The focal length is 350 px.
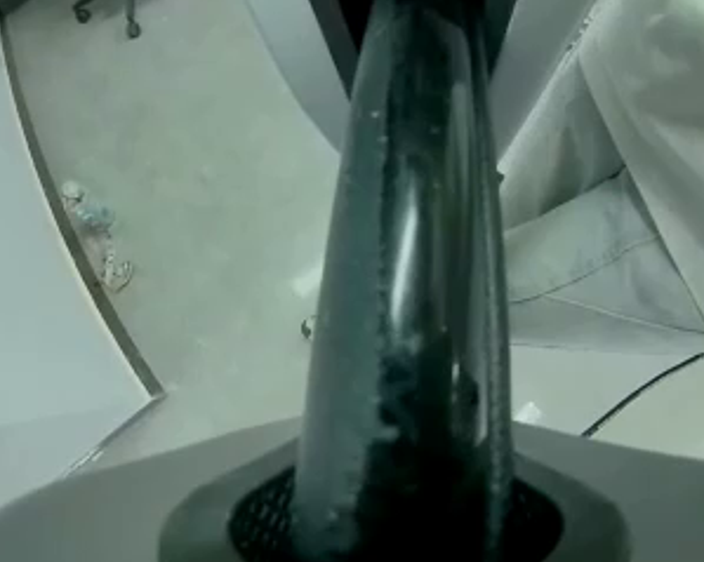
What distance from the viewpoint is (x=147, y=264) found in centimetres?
106.1

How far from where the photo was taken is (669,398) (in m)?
1.071

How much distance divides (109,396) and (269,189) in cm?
77.4

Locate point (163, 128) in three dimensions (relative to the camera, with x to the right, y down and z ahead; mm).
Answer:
(-696, -539, 1149)

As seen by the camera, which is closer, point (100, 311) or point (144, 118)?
point (100, 311)

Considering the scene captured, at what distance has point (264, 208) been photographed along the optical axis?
1.111 metres

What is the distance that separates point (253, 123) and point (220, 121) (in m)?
0.124

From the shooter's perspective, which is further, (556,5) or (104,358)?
(104,358)

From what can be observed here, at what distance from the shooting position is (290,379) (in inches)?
40.46

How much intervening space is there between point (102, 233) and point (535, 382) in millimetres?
1513

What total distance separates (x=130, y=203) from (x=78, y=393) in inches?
24.48

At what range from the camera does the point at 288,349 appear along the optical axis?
3.412ft

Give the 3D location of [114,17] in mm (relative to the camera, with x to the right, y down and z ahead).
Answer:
(-1155, -1195, 1244)

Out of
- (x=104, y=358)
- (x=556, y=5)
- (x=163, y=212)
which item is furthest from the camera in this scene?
(x=163, y=212)

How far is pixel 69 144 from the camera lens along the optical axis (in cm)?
112.6

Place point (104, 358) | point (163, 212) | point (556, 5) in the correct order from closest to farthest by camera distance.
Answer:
point (556, 5), point (104, 358), point (163, 212)

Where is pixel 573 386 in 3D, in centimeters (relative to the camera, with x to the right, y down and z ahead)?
(74.2, 38.0, 107.3)

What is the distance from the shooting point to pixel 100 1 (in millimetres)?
1261

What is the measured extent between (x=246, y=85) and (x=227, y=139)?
24.5 centimetres

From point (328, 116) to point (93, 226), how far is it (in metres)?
1.307

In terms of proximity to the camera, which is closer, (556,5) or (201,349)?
(556,5)

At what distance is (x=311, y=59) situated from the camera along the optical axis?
0.093 m

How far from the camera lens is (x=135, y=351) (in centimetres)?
100.1
